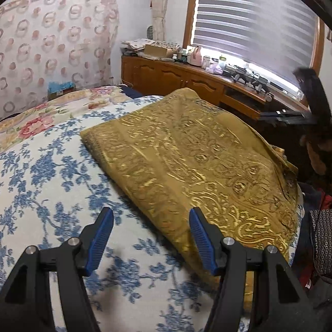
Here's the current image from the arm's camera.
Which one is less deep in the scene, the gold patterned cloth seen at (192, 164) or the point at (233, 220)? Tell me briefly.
The point at (233, 220), I think.
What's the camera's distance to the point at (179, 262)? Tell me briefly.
Depth: 13.9 cm.
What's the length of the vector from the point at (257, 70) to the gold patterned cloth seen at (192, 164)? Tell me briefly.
163.9 cm or so.
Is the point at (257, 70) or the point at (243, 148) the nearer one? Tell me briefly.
The point at (243, 148).
